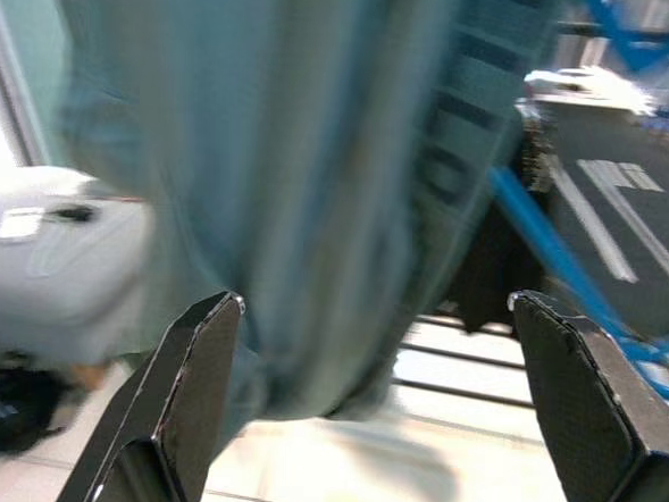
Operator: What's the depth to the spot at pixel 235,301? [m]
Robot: 0.102
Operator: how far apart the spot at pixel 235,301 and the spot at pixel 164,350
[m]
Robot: 0.024
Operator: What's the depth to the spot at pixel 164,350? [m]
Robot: 0.080
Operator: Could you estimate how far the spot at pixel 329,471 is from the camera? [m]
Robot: 0.904
